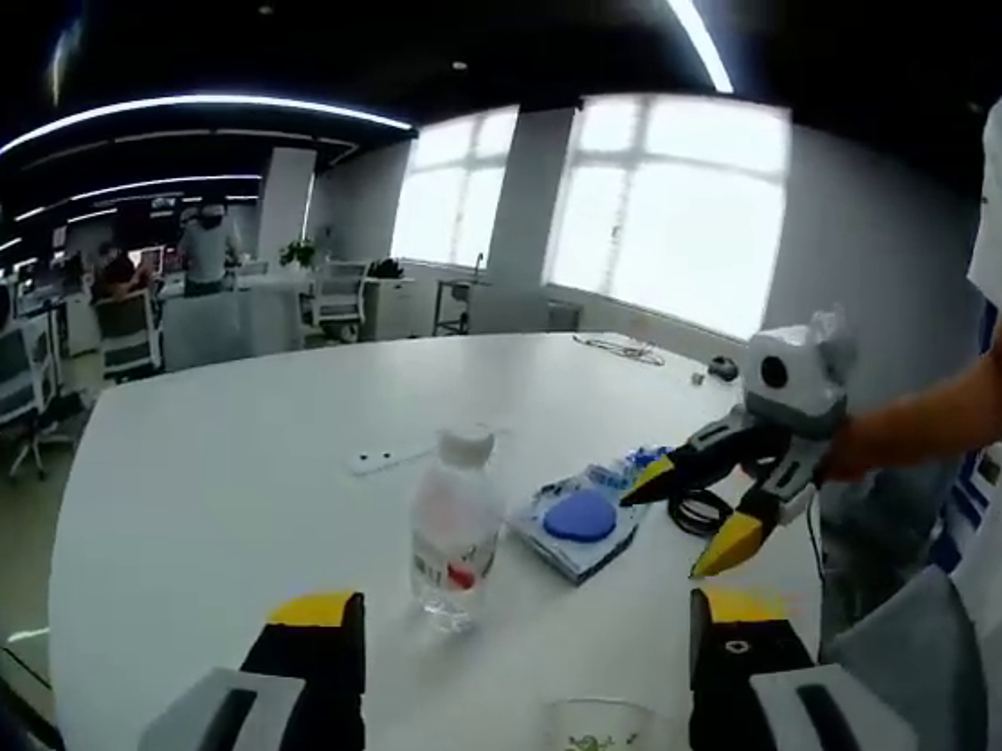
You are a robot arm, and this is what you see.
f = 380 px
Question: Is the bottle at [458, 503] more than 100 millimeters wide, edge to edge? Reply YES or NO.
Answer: NO.

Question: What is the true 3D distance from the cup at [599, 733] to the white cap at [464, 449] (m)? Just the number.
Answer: 0.186

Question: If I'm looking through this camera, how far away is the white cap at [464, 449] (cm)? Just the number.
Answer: 21.8

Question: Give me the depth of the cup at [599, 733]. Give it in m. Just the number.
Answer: 0.159

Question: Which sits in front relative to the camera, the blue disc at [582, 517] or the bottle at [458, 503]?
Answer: bottle

